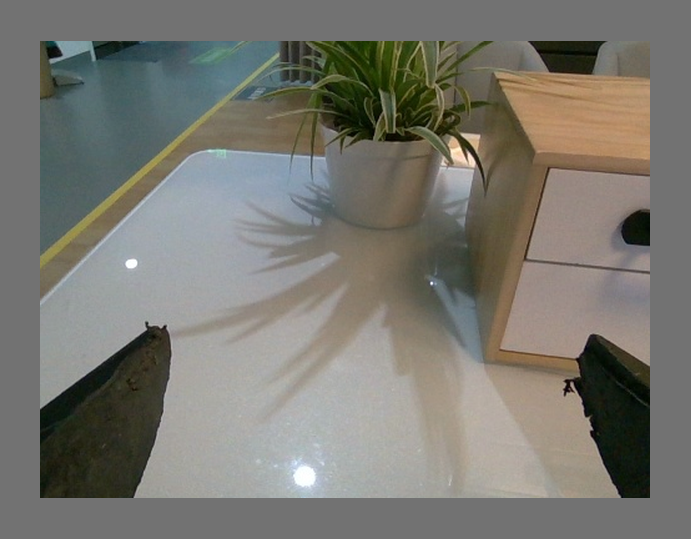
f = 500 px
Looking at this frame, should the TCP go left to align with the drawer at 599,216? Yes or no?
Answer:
No.
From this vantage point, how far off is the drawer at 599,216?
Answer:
36.3cm.
